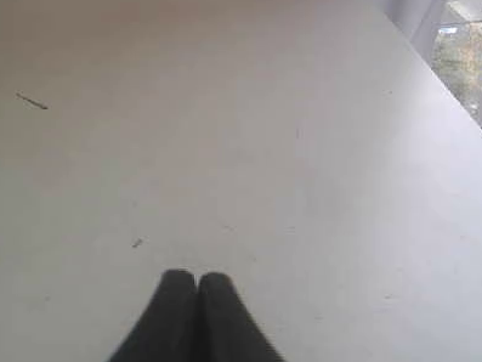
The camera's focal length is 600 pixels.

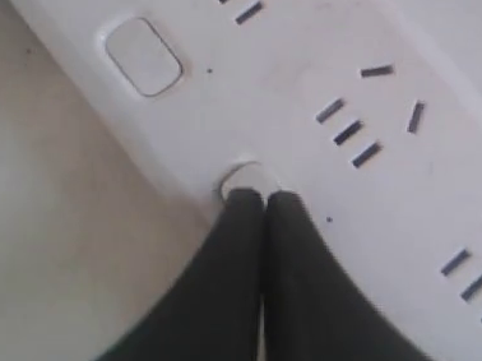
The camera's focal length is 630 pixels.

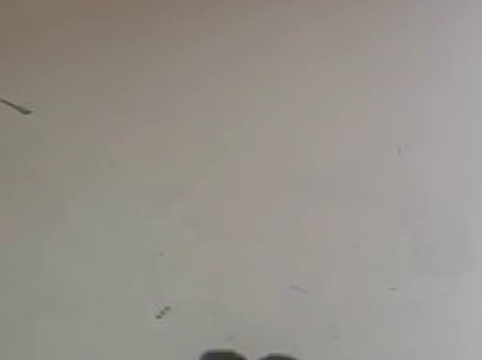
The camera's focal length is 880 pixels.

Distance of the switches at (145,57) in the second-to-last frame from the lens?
I'd estimate 139 mm.
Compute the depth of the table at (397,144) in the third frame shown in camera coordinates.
Around 437 mm.
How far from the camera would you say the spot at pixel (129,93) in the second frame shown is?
I'd estimate 139 mm.
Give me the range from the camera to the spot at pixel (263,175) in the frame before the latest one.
136 mm.
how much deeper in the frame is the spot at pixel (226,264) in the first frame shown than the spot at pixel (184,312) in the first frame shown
About 238 mm further away.
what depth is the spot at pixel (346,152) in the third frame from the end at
Looks like 423 mm.
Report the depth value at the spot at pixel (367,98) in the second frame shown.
Its depth is about 138 mm.
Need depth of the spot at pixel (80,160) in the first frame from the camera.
That's 401 mm.
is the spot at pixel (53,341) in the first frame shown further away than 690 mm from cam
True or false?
false
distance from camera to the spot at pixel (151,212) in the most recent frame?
396 mm.
